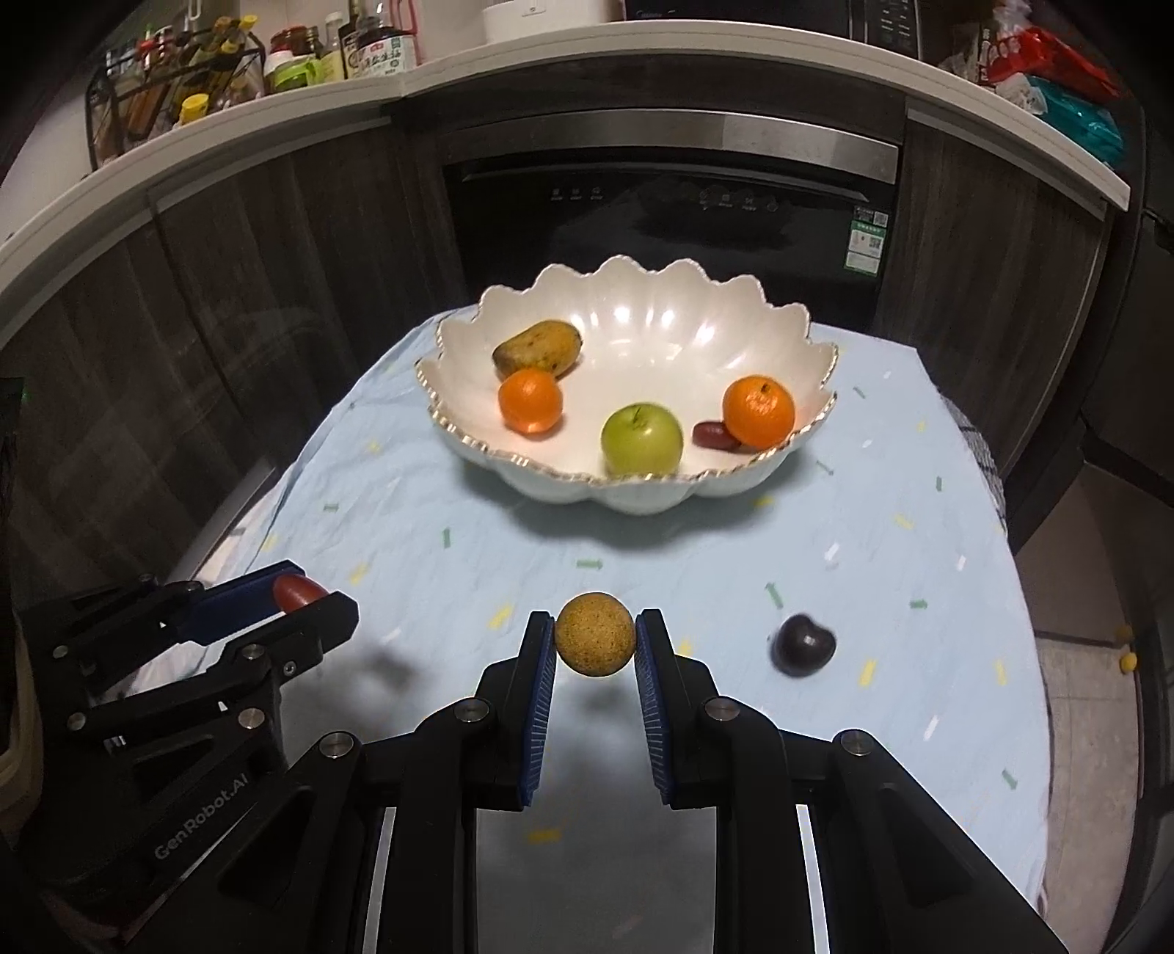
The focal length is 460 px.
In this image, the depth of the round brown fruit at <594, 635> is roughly 11.0 cm.
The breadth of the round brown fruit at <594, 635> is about 2.1 cm.
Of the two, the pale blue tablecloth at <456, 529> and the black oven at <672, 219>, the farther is the black oven.
